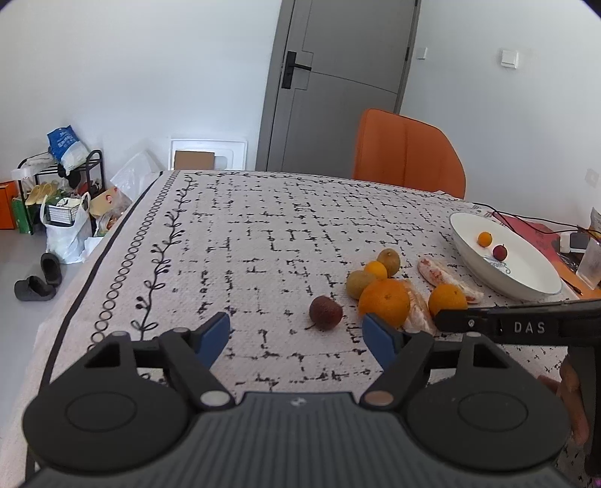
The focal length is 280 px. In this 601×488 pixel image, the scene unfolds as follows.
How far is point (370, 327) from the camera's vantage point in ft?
0.418

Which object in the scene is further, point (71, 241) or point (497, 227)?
point (71, 241)

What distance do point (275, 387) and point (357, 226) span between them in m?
0.243

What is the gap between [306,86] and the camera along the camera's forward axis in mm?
1448

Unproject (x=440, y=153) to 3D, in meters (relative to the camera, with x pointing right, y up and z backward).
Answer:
(0.497, 0.338, -0.845)

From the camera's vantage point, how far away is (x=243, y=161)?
1.611 m

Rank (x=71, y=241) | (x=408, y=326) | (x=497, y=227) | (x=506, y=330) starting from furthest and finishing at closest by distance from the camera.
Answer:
(x=71, y=241) → (x=497, y=227) → (x=408, y=326) → (x=506, y=330)

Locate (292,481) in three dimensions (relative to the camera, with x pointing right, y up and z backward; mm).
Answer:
(-1, -40, -36)

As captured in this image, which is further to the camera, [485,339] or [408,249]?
[408,249]

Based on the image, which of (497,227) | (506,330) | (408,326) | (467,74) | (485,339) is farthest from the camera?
(467,74)

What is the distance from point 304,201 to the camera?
400 mm

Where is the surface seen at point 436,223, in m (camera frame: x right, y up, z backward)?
(0.228, 0.044, -0.422)

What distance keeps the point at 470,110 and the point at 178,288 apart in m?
1.445

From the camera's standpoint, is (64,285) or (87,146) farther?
(87,146)

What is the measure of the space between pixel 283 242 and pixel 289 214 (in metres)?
0.073

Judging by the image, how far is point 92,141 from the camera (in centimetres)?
130.0

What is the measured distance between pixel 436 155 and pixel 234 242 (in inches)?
33.43

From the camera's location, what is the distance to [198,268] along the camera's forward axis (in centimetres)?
23.1

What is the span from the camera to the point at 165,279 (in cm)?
21.3

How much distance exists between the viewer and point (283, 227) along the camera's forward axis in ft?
1.052

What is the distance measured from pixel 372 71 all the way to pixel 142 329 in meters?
1.842

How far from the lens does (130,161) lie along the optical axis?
50.90 inches

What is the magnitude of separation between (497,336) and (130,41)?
189.1 cm
